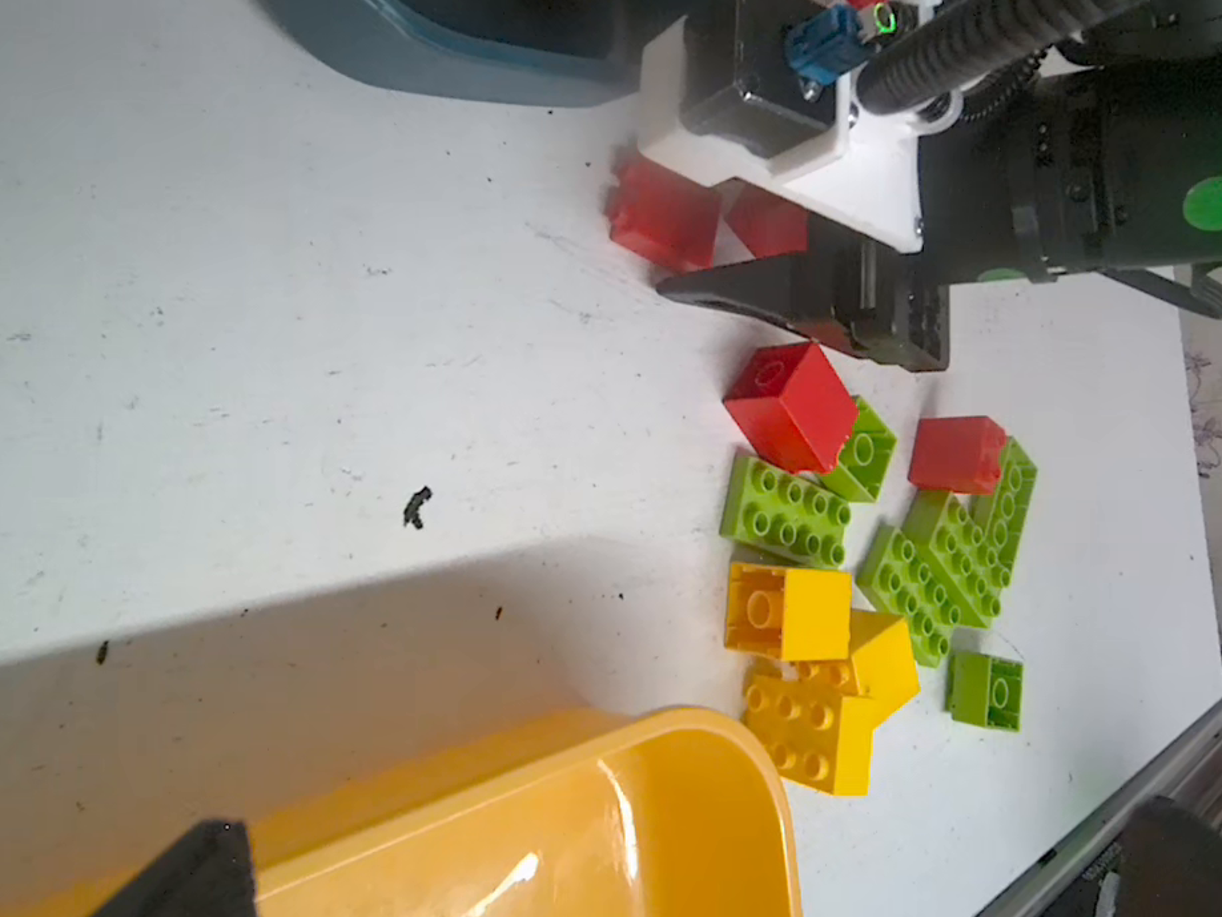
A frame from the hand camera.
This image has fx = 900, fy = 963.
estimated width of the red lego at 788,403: 4.3 centimeters
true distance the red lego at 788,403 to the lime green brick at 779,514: 4.8 centimeters
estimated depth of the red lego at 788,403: 34.4 centimeters
